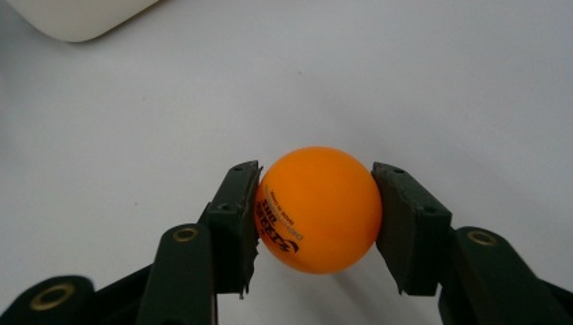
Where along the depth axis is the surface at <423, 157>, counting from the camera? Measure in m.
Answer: 0.157
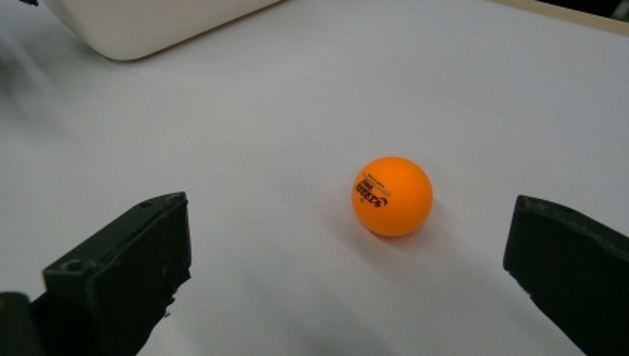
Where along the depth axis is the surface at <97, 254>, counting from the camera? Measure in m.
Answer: 0.051
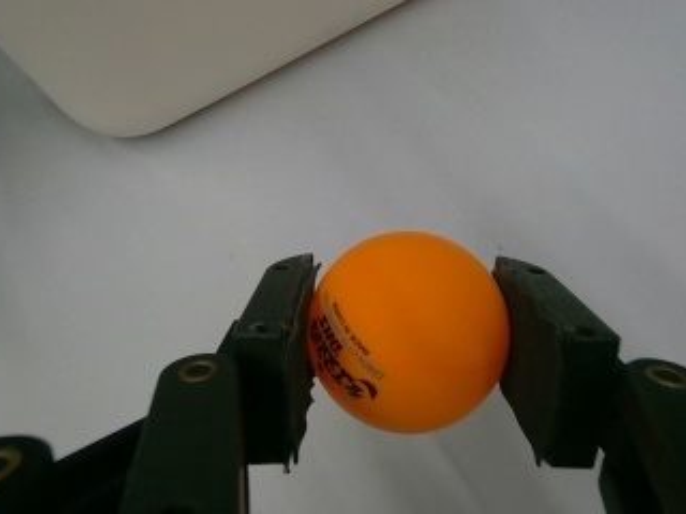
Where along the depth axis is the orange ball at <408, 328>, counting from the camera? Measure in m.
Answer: 0.075
